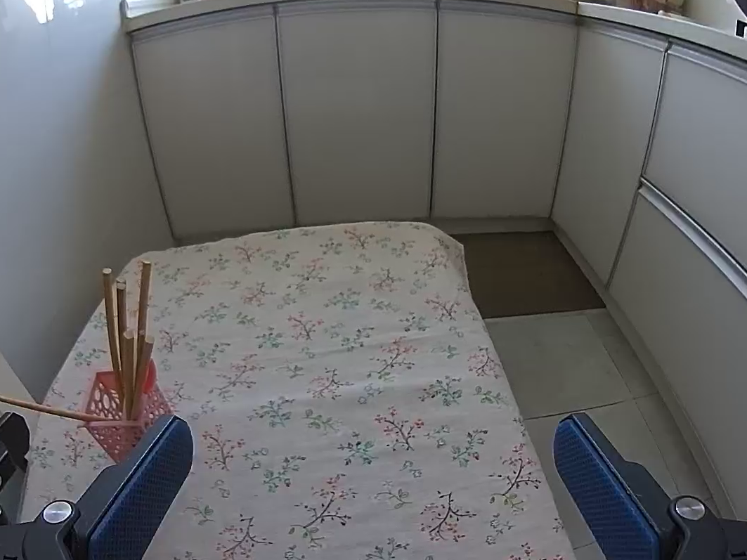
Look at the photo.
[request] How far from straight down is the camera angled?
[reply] 52 deg
